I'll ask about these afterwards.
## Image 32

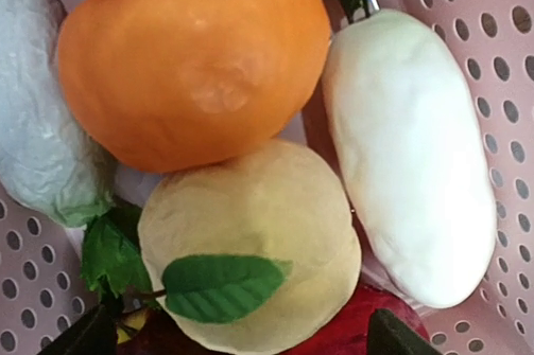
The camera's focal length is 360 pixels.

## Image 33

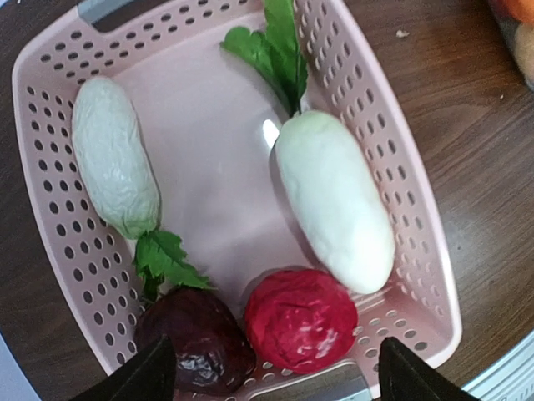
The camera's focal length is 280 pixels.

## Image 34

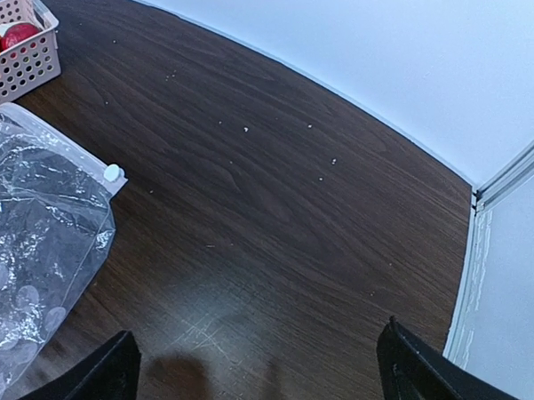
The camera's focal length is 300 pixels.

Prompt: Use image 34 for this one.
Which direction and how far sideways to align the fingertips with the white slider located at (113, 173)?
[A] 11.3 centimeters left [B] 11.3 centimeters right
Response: A

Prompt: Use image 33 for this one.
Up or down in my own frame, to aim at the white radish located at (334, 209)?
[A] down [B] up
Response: B

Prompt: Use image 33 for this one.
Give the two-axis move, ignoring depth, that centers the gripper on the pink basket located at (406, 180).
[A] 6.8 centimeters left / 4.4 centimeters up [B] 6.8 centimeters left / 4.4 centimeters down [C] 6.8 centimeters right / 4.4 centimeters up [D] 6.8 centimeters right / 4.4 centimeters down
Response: C

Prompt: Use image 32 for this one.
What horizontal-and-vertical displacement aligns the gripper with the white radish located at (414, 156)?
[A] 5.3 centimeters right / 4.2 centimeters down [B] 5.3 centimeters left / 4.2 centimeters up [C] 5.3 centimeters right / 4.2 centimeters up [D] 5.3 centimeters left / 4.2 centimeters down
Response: C

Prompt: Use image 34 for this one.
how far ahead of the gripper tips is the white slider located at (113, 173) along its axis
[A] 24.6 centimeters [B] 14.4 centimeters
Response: B

